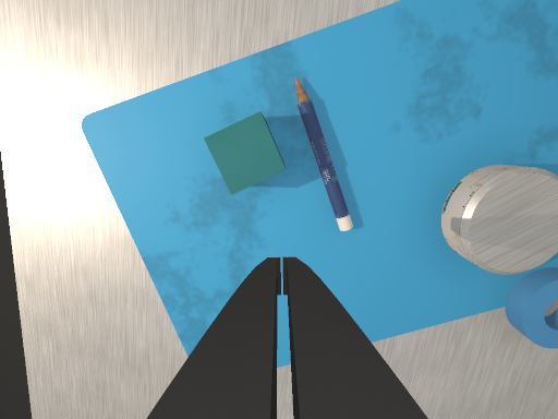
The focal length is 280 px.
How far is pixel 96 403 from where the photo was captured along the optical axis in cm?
29.3

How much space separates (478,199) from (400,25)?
14.2 centimetres

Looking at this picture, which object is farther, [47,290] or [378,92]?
[47,290]

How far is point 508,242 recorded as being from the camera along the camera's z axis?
211 mm

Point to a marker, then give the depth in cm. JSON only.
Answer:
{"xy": [323, 158], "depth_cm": 22.1}

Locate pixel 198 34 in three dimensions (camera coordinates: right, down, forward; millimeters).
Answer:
(-61, -134, 213)

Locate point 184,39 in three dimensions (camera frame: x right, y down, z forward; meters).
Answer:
(-0.073, -0.130, 0.214)

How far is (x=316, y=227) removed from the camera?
246 millimetres

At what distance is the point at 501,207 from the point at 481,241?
0.094ft

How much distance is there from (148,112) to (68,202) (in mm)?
109

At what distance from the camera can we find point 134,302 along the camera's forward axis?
0.872 ft

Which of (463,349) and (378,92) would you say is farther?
(463,349)

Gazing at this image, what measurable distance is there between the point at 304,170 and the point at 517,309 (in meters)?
0.228

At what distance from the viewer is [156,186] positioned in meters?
0.239

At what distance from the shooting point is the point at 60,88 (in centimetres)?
22.3

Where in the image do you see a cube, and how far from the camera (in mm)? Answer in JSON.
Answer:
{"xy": [245, 153], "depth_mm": 190}

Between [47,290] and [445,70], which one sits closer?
[445,70]

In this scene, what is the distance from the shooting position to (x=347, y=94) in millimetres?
221

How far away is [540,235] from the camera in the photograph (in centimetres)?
20.9

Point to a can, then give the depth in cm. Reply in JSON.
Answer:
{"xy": [504, 217], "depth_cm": 20.7}
